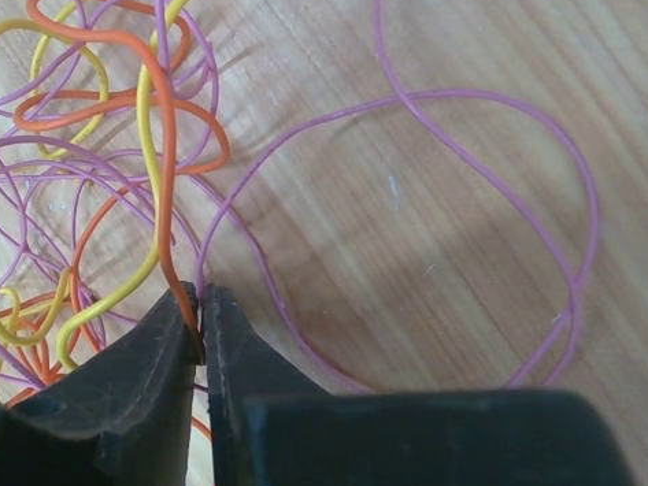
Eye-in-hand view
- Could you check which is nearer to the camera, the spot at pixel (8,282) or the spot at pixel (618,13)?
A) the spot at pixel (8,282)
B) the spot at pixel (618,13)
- B
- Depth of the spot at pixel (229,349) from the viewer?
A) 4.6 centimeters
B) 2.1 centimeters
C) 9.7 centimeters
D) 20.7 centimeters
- C
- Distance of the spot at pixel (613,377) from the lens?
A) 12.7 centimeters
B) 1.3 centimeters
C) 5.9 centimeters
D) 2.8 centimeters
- A
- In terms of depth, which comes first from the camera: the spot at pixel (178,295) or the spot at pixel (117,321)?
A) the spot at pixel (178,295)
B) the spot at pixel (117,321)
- A
